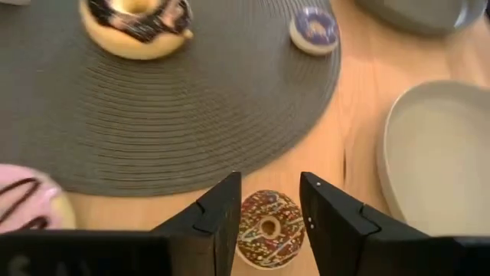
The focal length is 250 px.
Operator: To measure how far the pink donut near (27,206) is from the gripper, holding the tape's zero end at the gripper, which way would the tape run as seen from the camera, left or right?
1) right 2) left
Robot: 2
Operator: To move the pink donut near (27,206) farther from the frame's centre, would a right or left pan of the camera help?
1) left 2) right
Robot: 2
